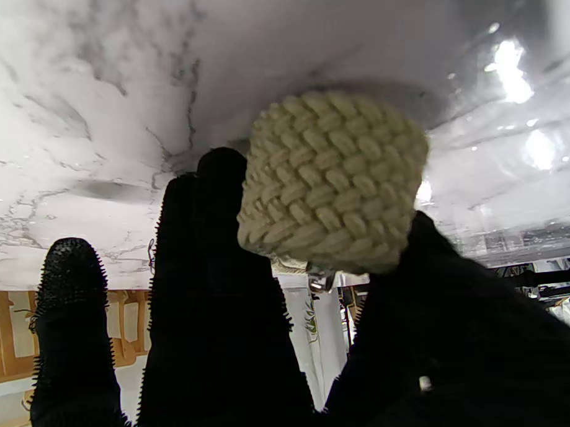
Seen from the camera, the roll lies at a depth of 7.2 centimeters.
The width across the roll works out to 4.0 centimeters.
